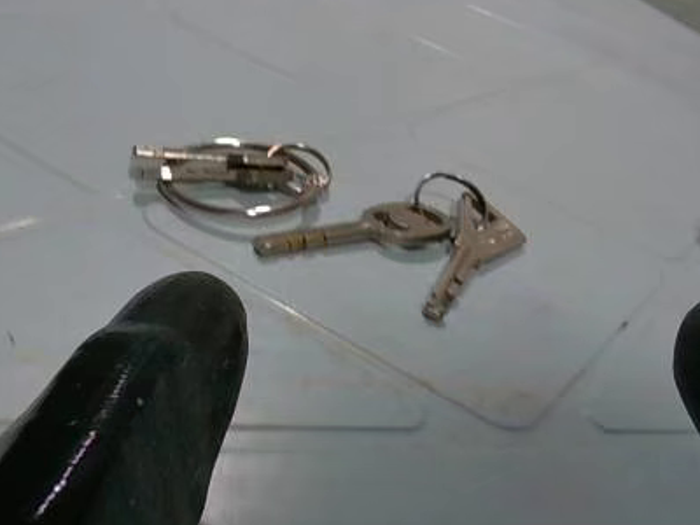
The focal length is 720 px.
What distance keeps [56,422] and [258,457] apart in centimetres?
6.3

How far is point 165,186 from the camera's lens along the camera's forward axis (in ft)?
0.602

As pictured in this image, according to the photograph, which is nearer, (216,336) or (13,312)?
(216,336)

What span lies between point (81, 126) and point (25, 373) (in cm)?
9.3

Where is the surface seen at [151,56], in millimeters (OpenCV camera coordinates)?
(-69, -72, 252)

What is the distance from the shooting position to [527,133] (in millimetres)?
287

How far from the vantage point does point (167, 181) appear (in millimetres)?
186

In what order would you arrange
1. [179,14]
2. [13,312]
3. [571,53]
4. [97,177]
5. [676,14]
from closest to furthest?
[13,312] < [97,177] < [179,14] < [571,53] < [676,14]

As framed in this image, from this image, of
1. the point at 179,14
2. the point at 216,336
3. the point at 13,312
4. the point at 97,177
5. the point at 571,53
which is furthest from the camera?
the point at 571,53

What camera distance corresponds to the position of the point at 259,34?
30.1 centimetres

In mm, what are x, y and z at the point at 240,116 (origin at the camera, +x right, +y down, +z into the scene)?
(-35, -47, 229)

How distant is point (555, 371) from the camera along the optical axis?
164 mm

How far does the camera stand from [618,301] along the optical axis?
19.7cm

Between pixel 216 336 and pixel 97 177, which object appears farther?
pixel 97 177

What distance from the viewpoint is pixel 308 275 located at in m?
0.172

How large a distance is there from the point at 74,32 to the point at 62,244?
125 mm

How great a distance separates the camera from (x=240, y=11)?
0.320 metres

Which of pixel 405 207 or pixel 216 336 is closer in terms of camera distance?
pixel 216 336

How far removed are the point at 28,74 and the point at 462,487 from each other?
0.176 metres

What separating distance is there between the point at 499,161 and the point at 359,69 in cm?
8.1

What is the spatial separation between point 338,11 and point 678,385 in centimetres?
30.6

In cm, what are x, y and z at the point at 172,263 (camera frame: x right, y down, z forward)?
(-4.0, 0.0, 16.3)

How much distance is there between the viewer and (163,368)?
0.245ft
